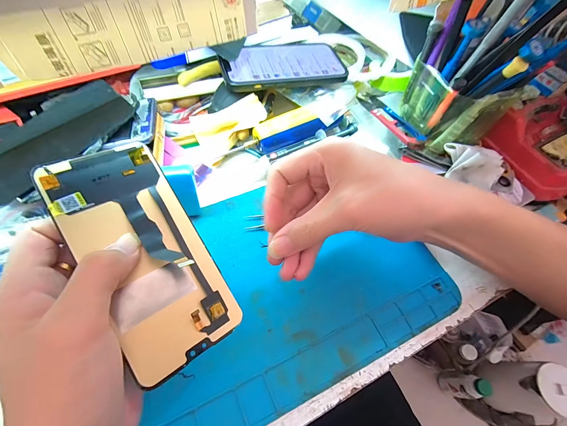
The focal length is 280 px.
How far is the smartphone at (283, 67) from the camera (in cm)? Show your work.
Edge pixels: (222, 71), (343, 62)
Physical size across the view ~ 14.5 cm
Apparent size = sqrt((343 - 222)**2 + (71 - 62)**2) = 121 px
Depth = focal length * physical size / apparent size = 280 * 14.5 / 121 = 33.6 cm
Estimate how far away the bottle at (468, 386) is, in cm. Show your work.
Edge pixels: (439, 386), (492, 386)
Physical size across the view ~ 16.1 cm
Apparent size = 492 - 439 = 53 px
Depth = focal length * physical size / apparent size = 280 * 16.1 / 53 = 85.1 cm
